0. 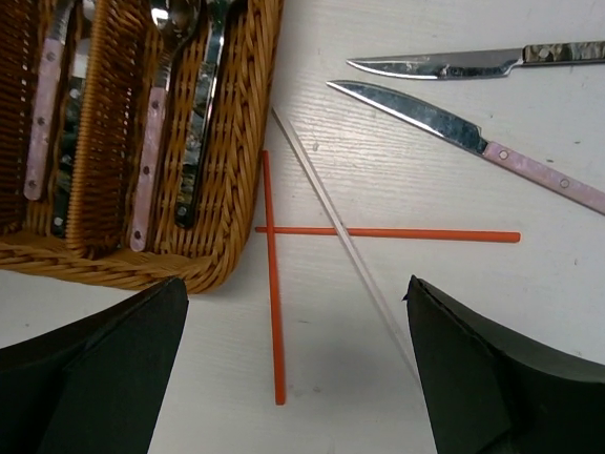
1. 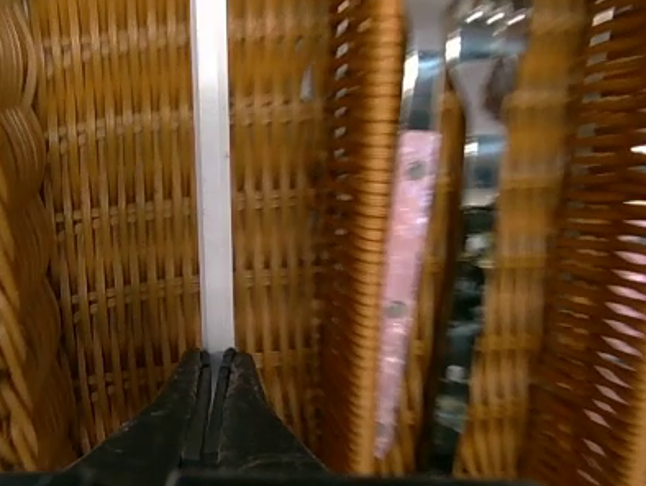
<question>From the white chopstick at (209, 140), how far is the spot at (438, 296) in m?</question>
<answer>0.095 m</answer>
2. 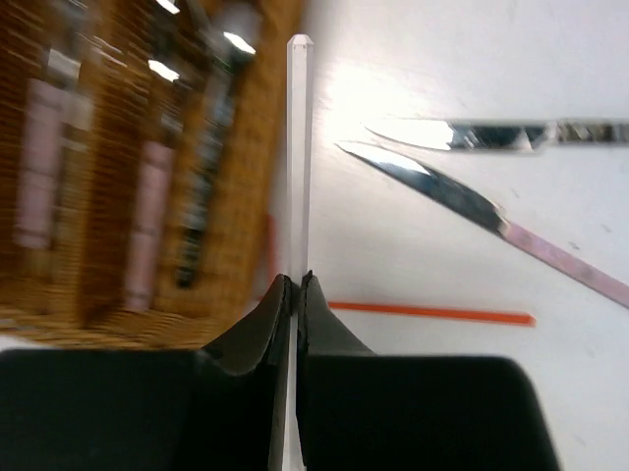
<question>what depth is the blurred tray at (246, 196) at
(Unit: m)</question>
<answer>0.207 m</answer>
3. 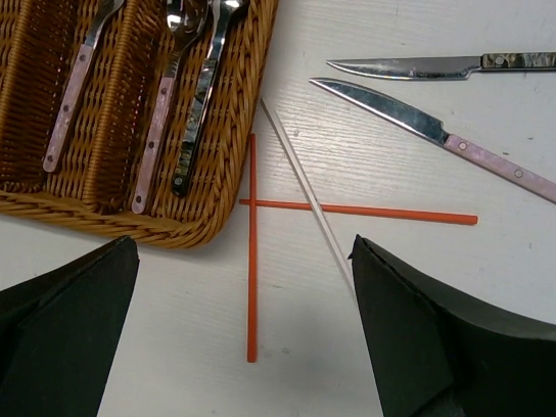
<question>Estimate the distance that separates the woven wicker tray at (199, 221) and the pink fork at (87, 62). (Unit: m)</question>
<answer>0.184 m</answer>
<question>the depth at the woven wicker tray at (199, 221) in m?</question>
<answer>0.278 m</answer>
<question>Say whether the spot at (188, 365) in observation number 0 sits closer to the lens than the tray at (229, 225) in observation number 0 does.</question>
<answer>No</answer>
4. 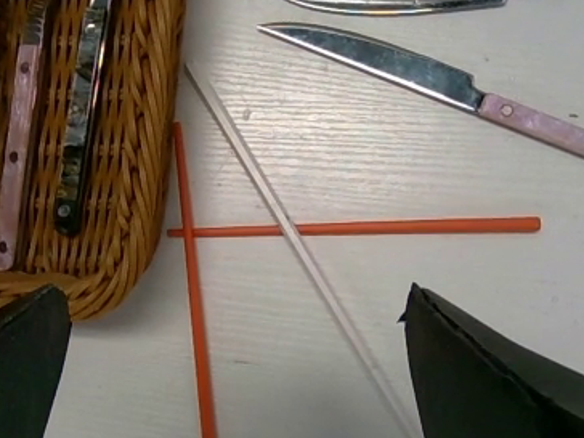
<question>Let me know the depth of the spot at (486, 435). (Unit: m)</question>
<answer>0.098 m</answer>
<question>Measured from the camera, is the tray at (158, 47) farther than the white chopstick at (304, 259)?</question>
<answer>No</answer>
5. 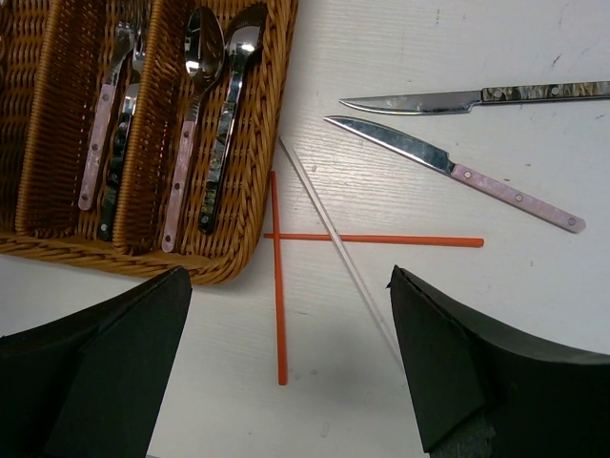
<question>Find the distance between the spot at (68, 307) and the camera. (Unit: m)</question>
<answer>0.352 m</answer>
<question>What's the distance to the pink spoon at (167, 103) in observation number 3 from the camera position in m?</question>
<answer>0.325 m</answer>
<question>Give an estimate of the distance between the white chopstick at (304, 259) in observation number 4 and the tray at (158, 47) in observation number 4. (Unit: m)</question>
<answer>0.123 m</answer>
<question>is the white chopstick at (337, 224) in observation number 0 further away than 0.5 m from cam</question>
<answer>No</answer>
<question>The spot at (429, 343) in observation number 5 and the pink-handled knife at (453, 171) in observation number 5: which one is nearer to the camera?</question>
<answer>The spot at (429, 343) in observation number 5</answer>
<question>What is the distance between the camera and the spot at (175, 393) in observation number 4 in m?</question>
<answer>0.324 m</answer>
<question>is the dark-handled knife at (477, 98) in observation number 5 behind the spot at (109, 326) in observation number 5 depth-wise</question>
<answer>Yes</answer>
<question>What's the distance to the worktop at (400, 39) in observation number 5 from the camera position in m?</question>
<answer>0.328 m</answer>
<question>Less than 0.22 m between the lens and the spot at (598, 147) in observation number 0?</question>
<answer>No</answer>
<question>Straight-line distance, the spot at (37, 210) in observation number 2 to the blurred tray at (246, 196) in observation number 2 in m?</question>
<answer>0.171 m</answer>
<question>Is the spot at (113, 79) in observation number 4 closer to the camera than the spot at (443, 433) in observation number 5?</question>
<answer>No</answer>
